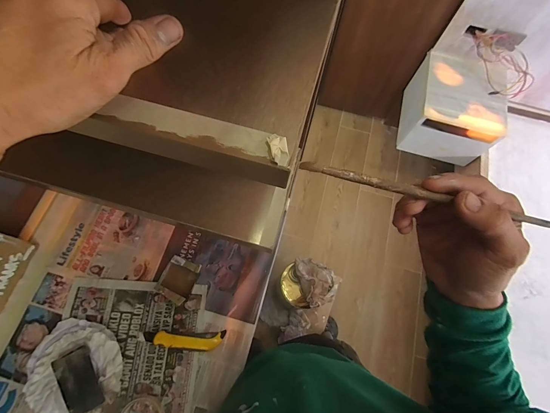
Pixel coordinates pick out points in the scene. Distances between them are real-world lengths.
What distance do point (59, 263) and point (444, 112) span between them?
4.556 feet

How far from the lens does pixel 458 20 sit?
1134mm

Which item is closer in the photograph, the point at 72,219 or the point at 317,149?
the point at 72,219

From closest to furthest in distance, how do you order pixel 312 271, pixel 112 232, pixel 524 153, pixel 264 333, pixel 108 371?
pixel 108 371 → pixel 112 232 → pixel 312 271 → pixel 264 333 → pixel 524 153

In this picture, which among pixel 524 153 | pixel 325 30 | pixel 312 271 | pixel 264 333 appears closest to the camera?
pixel 325 30

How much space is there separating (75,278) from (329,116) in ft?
5.089

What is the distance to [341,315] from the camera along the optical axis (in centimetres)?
143.2

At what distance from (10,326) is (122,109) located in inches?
27.14

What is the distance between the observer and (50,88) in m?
0.147

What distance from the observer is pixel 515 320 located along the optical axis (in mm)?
1127

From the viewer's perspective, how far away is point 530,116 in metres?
1.412

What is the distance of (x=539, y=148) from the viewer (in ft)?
4.379

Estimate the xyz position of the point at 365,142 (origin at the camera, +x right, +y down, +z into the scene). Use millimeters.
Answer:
(562, -396, 1769)

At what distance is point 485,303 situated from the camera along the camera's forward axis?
0.826 ft

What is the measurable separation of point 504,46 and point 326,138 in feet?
2.892

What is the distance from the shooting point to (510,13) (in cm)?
105.8

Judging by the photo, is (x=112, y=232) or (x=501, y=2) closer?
(x=112, y=232)

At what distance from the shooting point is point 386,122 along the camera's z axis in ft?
5.722

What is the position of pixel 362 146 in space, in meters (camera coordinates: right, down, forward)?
(0.539, -0.369, 1.761)

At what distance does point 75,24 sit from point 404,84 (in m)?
1.619

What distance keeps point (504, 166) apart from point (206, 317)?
4.856 ft

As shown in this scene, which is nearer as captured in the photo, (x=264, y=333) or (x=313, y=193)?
(x=264, y=333)

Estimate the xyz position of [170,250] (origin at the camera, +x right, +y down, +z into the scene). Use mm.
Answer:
(-254, 107, 694)
